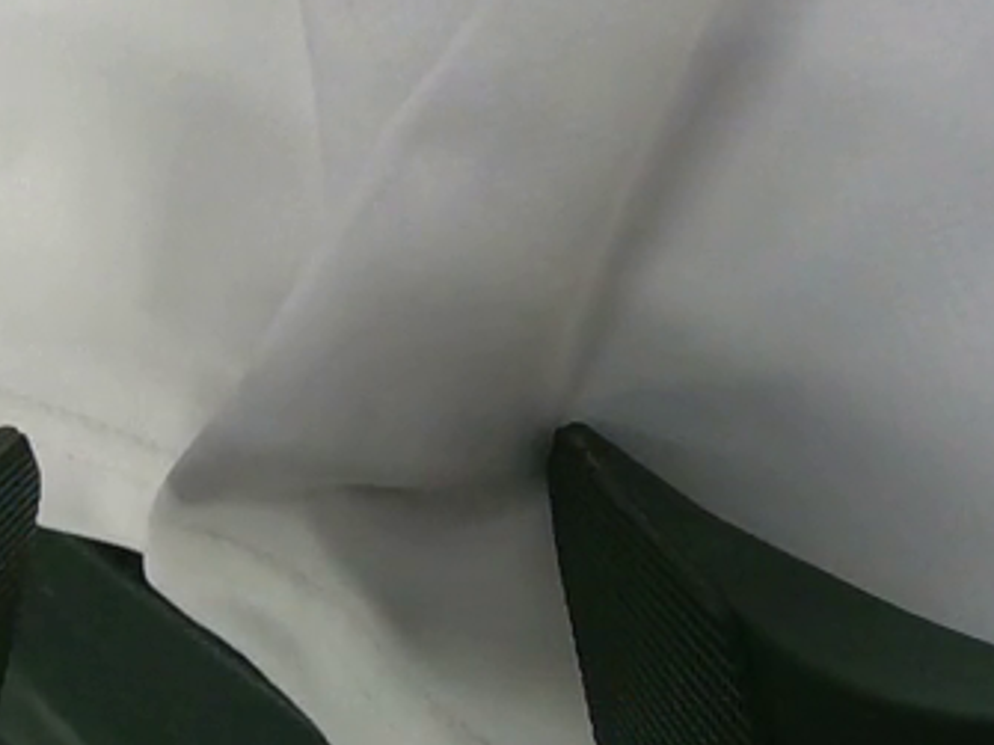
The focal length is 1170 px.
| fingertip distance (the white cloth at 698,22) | 7.1 centimeters |
